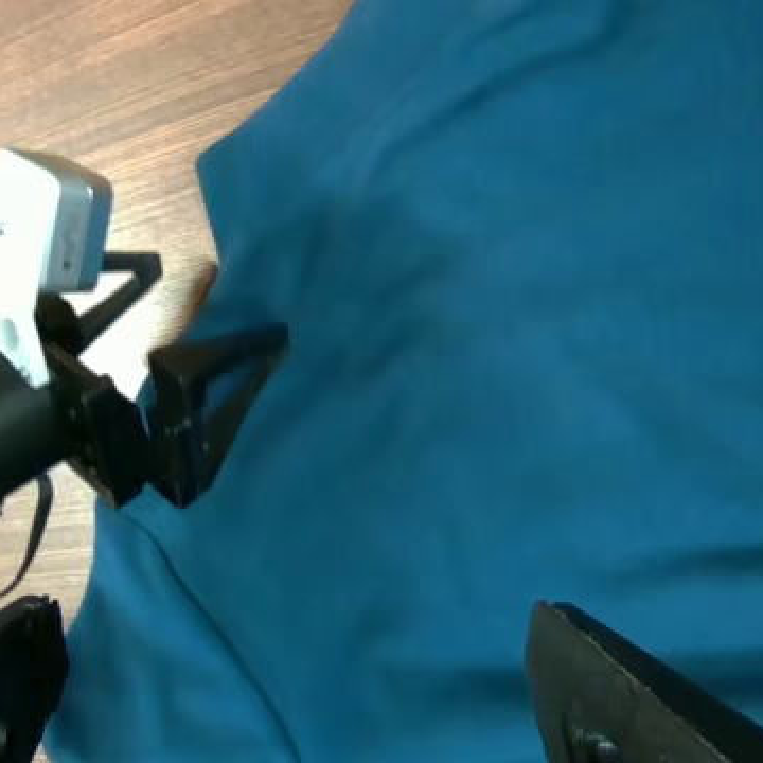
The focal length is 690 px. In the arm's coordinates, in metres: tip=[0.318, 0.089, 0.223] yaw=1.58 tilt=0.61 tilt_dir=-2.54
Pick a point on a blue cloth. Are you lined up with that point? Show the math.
Blue cloth: pixel (594, 215)
Going straight down, the gripper lands at: (482, 487)
Offset right in the picture ~ 0.050 m
Offset up in the picture ~ 0.120 m
Picture right, in the arm's axes = (cos(yaw), sin(yaw)) = (cos(1.58), sin(1.58)) = (-0.009, 1.000)
Picture up, in the arm's axes = (-sin(yaw), cos(yaw)) = (-1.000, -0.009)
Move = offset right * picture right + offset up * picture up = 0.050 * (-0.009, 1.000) + 0.120 * (-1.000, -0.009) = (-0.120, 0.049) m
Target = tip + move = (0.318, 0.089) + (-0.120, 0.049) = (0.198, 0.138) m
Distance to move = sqrt((-0.120)**2 + 0.049**2) = 0.130 m
Lined up (within 0.02 m)? 0.130 >= 0.02, so no
